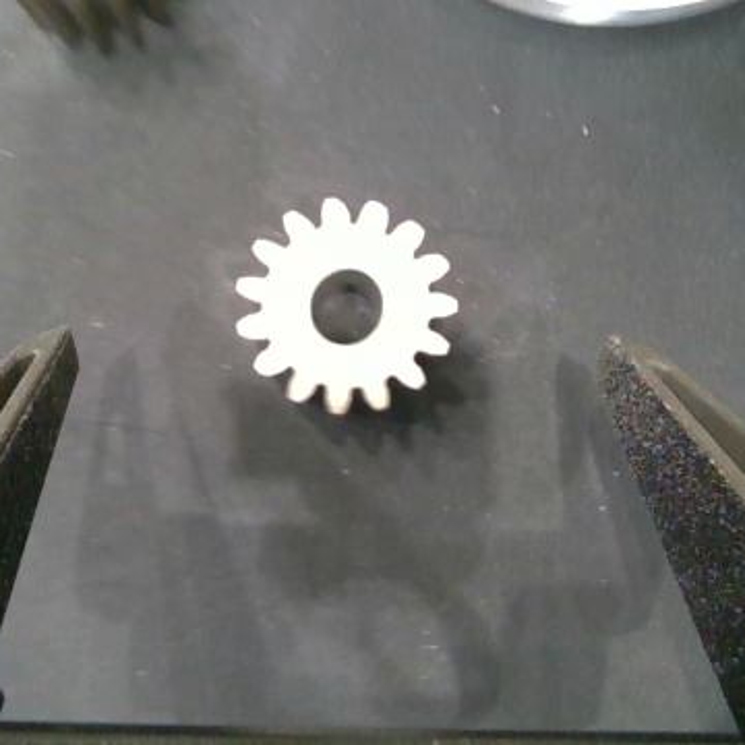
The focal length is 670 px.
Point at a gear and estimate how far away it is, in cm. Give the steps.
Location: (344, 247)
Opposite edges: (346, 207), (346, 410)
Apparent size = 410 − 207 = 203 px
Actual size ≈ 4.1 cm
Distance = focal length × actual size / apparent size = 670 × 4.1 / 203 = 13.5 cm
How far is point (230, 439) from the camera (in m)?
0.160
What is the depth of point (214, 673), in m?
0.160
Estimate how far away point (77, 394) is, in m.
0.161
